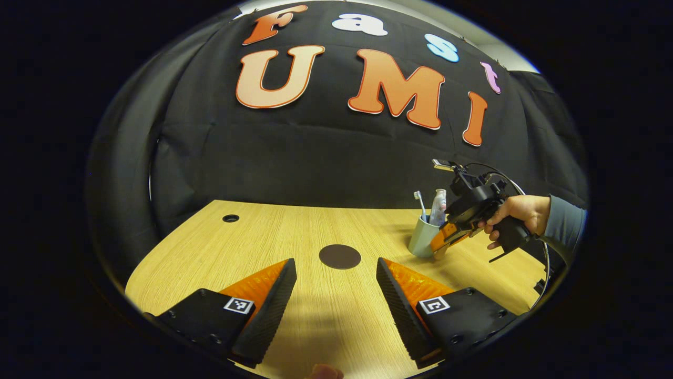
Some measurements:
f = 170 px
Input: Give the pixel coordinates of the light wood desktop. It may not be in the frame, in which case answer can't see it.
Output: (273, 237)
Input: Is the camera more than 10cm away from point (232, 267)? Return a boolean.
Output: True
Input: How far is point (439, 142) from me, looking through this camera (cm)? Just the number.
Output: 58.6
